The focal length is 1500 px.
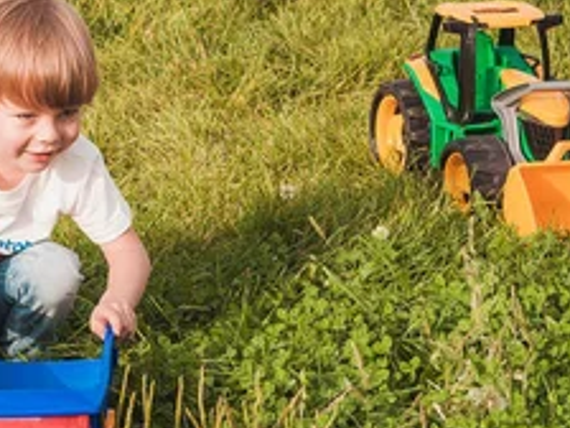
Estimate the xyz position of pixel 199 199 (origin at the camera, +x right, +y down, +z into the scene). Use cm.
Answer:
(-25, -4, 445)

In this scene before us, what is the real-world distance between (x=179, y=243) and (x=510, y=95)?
1.06 m

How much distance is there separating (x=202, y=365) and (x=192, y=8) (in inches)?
91.8

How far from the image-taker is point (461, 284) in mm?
3849

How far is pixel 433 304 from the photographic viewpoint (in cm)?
379

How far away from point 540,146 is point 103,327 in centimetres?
174

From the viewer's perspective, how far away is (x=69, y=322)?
3864mm

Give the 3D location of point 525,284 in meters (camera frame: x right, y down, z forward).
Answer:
(0.63, 0.18, 3.91)

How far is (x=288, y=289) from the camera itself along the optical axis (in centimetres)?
398

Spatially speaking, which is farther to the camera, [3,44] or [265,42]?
[265,42]

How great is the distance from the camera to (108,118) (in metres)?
5.00

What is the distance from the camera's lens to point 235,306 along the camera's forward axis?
12.8ft

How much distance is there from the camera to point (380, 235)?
13.3 feet

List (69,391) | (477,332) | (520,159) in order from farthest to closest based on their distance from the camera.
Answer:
(520,159) → (477,332) → (69,391)

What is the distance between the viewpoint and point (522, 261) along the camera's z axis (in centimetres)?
404

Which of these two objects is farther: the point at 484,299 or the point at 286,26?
the point at 286,26

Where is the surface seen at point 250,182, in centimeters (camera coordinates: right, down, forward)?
(-10, -10, 456)

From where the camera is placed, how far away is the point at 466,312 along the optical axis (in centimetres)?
374

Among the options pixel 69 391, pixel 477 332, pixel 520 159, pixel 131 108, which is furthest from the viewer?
pixel 131 108

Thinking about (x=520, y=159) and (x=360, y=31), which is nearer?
(x=520, y=159)

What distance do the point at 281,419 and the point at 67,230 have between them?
1242mm

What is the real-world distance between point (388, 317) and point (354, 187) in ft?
2.82

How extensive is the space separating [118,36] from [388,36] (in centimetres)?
99
